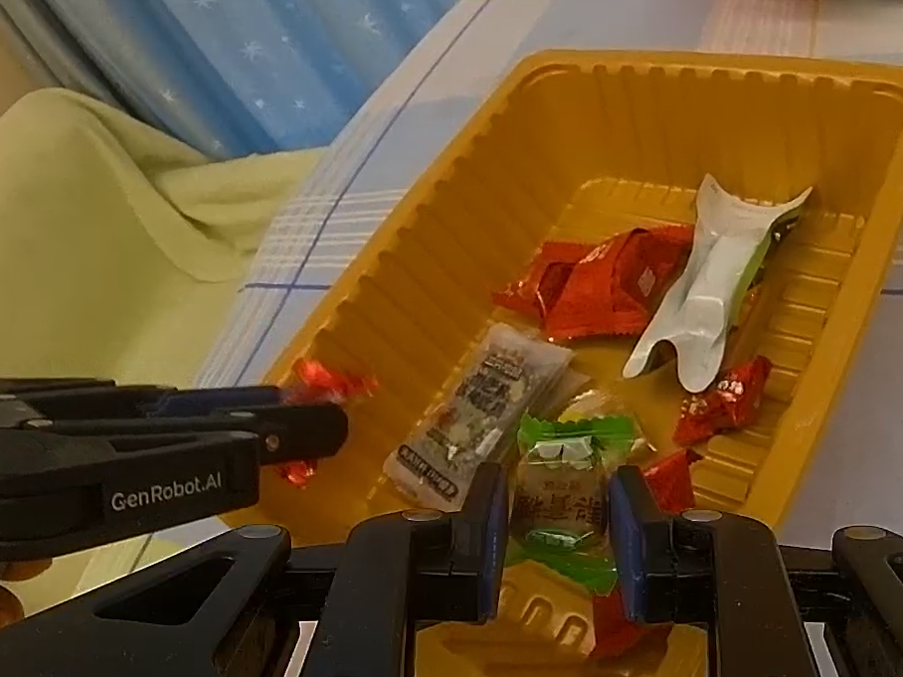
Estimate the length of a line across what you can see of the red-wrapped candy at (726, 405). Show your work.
Real span ~ 4.3 cm
Endpoints: (676, 443), (769, 373)
Span in the image = sqrt((769 - 676)**2 + (443 - 373)**2) = 116 px
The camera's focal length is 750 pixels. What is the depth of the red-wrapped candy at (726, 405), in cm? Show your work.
Depth = focal length * real span / span in the image = 750 * 4.3 / 116 = 27.8 cm
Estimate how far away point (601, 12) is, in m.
0.534
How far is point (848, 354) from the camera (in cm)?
19.9
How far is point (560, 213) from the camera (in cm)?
38.3
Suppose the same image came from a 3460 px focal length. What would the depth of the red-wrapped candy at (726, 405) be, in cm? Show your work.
Depth = focal length * real span / span in the image = 3460 * 4.3 / 116 = 128.3 cm
